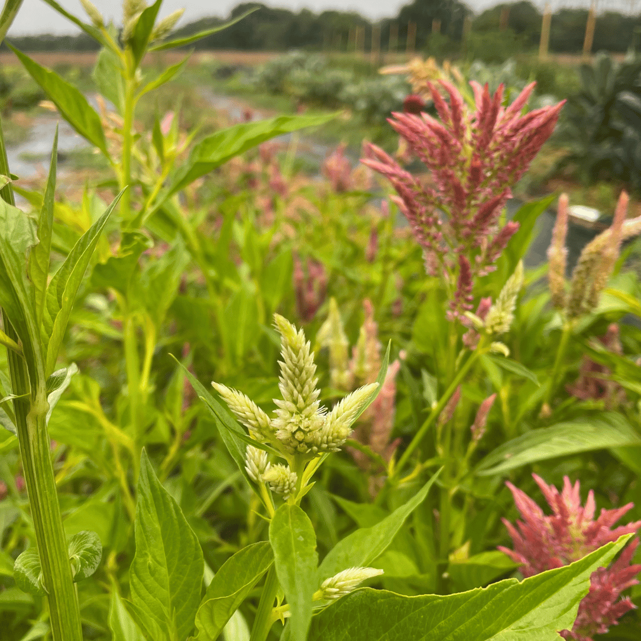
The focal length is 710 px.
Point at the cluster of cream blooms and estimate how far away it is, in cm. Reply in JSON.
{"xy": [294, 414], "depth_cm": 30.7}
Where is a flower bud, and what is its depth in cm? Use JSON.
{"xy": [505, 304], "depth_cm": 47.0}
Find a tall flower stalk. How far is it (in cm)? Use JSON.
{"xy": [464, 181], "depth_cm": 50.3}
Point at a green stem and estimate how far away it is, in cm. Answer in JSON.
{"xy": [128, 139], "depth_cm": 53.3}
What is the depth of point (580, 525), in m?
0.452
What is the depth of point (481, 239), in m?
0.499
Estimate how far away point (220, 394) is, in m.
0.316
